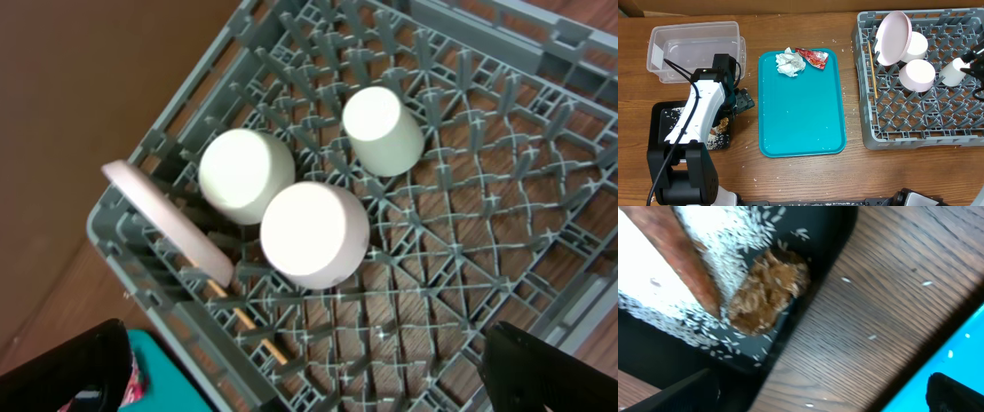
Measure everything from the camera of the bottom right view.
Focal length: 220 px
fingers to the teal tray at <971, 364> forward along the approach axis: 0.060 m.
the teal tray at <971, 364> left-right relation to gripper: Right.
